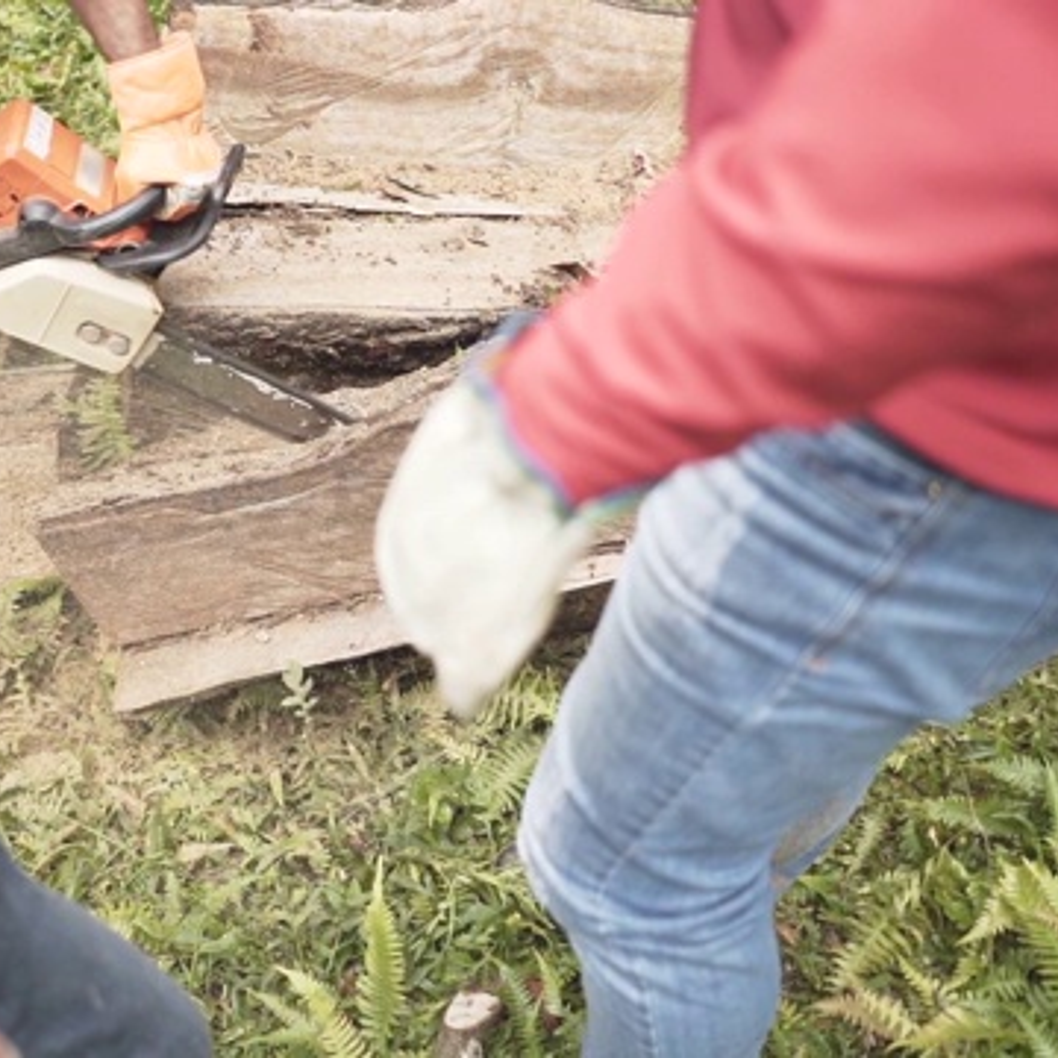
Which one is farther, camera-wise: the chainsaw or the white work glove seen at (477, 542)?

The chainsaw

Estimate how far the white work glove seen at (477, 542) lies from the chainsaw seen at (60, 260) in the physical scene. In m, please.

~1.08 metres

